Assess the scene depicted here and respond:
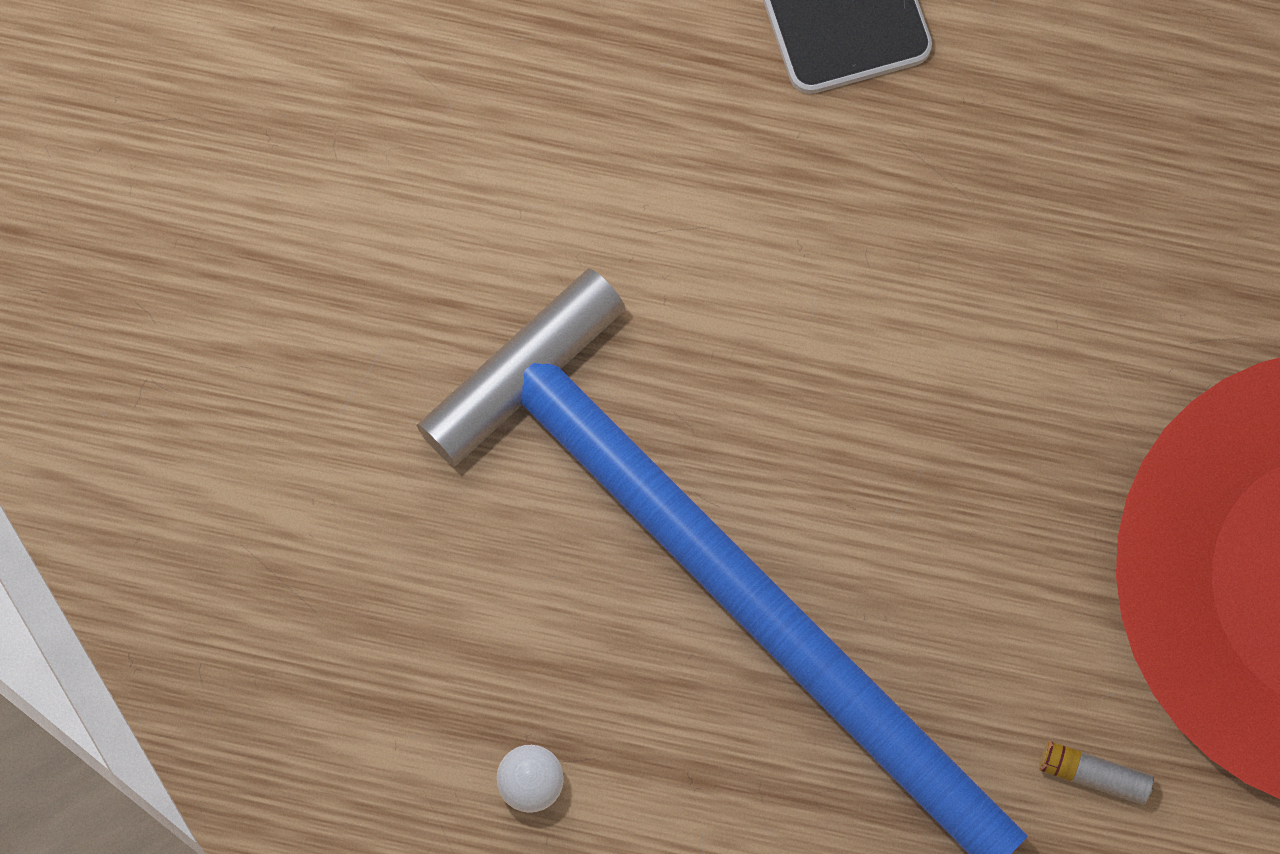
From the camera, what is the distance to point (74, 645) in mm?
1252

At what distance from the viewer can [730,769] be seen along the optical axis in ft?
4.109

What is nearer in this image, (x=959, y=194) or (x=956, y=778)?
(x=956, y=778)

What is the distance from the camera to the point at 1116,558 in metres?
1.281

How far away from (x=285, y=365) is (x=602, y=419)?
6.11 inches

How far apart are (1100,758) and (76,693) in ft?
1.529

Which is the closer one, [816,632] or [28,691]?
[28,691]

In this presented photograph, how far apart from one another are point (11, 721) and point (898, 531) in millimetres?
554

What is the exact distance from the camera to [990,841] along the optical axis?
122.1 centimetres

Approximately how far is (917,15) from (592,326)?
0.228m

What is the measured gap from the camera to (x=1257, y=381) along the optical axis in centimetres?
129.0

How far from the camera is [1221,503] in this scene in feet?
4.210

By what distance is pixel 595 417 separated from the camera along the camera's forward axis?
4.166ft

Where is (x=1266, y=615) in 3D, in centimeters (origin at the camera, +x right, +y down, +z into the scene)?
(29.0, 8.7, 127.1)

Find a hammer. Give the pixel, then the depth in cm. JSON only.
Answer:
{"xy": [704, 549], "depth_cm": 125.3}

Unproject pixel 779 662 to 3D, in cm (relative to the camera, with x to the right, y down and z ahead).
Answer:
(6.4, 10.7, 125.1)

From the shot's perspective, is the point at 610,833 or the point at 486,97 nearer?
the point at 610,833

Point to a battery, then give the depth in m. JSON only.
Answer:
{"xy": [1096, 773], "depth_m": 1.241}

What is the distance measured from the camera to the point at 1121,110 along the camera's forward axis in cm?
134.0
